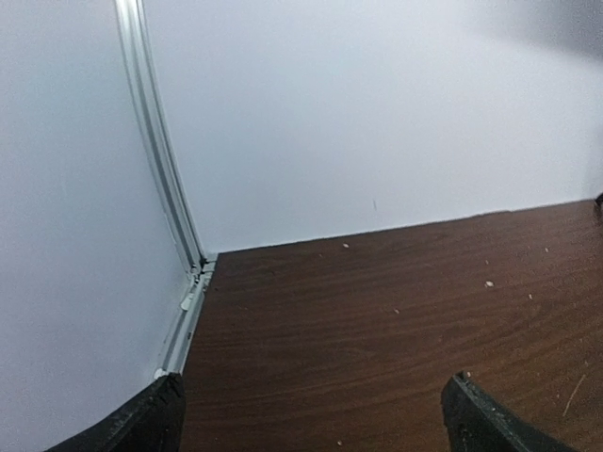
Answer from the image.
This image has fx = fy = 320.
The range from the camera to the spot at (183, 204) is 47 centimeters.
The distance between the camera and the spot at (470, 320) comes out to 30 centimeters.
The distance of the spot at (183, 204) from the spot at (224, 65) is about 22 centimeters.
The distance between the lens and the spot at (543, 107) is 42 centimeters.
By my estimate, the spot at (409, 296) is 35 centimeters from the camera.
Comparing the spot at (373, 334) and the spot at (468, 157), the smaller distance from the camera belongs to the spot at (373, 334).
